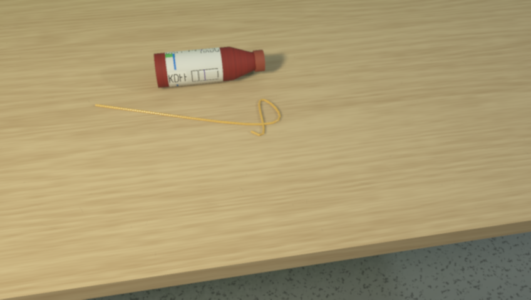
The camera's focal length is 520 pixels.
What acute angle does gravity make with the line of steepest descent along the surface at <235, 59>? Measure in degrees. 49
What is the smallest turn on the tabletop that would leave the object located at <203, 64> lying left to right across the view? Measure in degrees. 10
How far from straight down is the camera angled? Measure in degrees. 42
